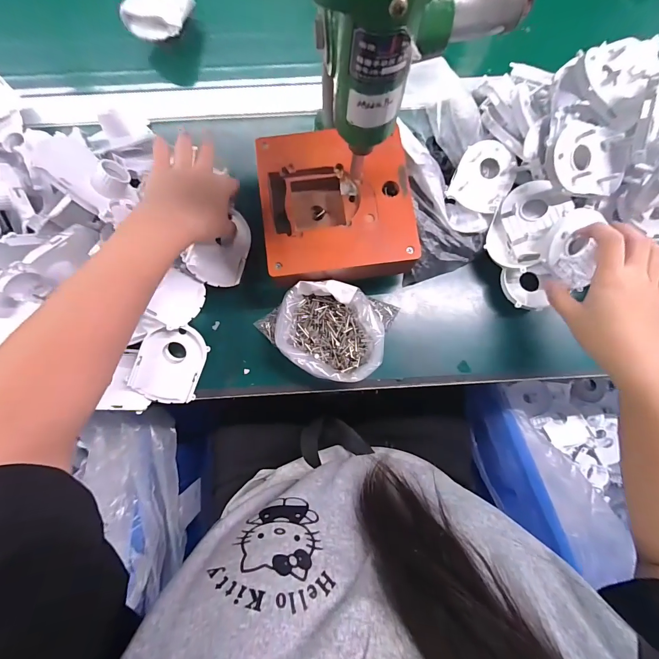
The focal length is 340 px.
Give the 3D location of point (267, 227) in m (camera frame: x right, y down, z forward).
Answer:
(-0.061, -0.102, 0.339)

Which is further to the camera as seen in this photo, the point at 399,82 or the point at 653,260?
the point at 653,260

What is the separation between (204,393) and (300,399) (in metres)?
0.187

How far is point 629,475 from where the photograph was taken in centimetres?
31.1

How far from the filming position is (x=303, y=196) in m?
0.384

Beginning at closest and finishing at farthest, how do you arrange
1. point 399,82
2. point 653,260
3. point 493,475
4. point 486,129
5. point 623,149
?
point 399,82 → point 653,260 → point 623,149 → point 486,129 → point 493,475

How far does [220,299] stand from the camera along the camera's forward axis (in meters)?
0.396

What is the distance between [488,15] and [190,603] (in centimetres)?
39.0

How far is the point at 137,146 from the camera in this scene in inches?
14.96

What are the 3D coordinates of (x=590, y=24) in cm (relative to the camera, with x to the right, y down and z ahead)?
(52.4, -61.1, 68.3)

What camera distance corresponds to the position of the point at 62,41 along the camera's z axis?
3.250 feet

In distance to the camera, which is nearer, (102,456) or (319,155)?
(319,155)

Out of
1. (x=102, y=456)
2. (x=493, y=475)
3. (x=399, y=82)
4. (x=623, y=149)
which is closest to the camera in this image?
(x=399, y=82)

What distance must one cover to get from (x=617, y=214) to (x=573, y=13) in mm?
663

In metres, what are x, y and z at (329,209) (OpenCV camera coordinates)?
(0.000, -0.132, 0.373)

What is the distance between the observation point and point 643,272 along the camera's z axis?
0.291 meters

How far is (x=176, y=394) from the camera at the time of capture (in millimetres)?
370

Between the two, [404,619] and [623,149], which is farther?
[623,149]

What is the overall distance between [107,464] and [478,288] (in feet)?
1.761

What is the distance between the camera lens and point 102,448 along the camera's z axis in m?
0.458

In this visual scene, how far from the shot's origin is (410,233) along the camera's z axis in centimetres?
33.6

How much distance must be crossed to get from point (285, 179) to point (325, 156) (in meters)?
0.048

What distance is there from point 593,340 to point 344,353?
0.228 meters
